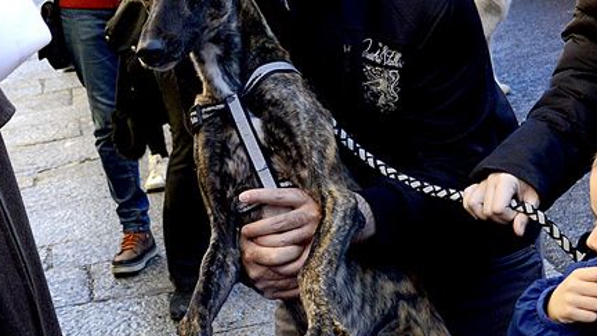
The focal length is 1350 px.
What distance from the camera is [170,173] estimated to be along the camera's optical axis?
421 cm

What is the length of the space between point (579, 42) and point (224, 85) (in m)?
0.94

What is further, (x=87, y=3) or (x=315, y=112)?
(x=87, y=3)

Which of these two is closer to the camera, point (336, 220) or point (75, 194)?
point (336, 220)

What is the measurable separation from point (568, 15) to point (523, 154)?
22.0ft

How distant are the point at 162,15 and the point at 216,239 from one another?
513mm

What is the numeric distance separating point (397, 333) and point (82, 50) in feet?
11.7

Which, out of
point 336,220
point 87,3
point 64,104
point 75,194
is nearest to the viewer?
point 336,220

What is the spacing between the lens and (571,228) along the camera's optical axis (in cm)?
586

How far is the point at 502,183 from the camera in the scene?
291 centimetres

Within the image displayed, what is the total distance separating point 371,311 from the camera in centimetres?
295

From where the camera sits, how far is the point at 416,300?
3.07 meters

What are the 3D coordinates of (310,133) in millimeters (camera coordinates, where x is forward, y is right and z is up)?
(2924, 25, 75)

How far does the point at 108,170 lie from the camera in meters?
6.19

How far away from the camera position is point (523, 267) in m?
3.31

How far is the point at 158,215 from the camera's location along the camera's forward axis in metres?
7.20

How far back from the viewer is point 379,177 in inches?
122

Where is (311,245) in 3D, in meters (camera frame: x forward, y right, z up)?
(2.88, 0.03, -0.16)

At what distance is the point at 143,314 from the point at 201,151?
112 inches

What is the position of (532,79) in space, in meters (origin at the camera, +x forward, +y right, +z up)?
(8.09, 1.40, 0.53)

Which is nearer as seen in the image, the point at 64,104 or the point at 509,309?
the point at 509,309

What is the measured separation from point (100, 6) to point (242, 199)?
3.40 metres

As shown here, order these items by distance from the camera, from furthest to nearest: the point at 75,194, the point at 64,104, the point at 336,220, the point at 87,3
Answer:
the point at 64,104, the point at 75,194, the point at 87,3, the point at 336,220
